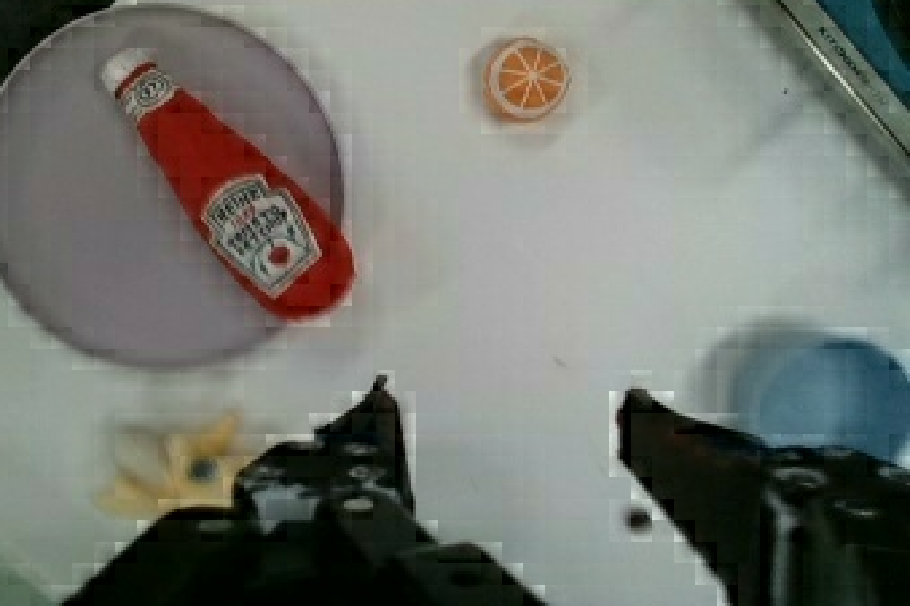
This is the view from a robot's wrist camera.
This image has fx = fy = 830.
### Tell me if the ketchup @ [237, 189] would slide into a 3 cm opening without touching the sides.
no

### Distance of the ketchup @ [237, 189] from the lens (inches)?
The ketchup @ [237, 189] appears at a camera distance of 19.4 in.

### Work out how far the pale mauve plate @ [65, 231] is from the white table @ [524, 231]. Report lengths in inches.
As the crow flies, the pale mauve plate @ [65, 231] to the white table @ [524, 231] is 11.8 in.

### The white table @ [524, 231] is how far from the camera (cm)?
The depth of the white table @ [524, 231] is 55.3 cm.

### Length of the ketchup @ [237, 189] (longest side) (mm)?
The estimated length of the ketchup @ [237, 189] is 205 mm.

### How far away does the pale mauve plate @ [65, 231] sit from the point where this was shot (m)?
From where the picture was taken, the pale mauve plate @ [65, 231] is about 0.533 m away.

